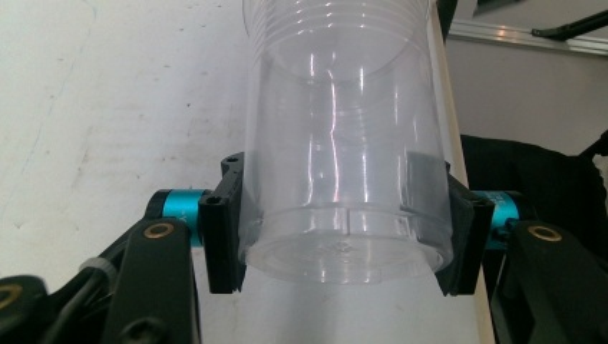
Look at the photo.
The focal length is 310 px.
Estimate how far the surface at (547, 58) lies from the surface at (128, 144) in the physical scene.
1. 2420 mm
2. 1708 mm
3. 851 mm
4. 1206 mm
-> 4
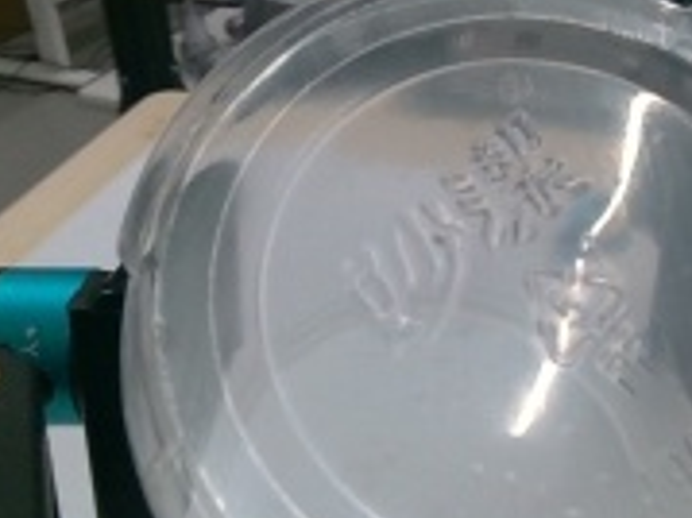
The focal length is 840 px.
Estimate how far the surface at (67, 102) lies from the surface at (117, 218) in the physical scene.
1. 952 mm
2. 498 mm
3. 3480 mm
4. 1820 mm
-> 4
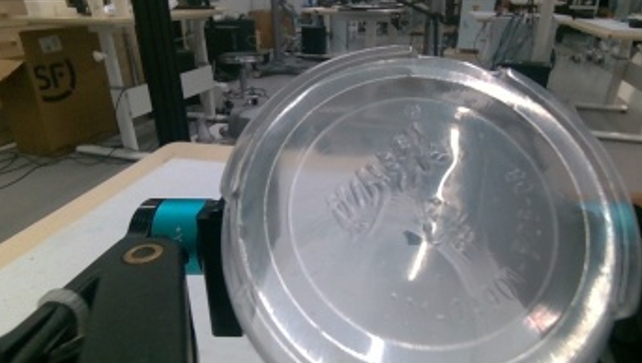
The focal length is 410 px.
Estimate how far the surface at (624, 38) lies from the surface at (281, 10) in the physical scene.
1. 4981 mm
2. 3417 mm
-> 2
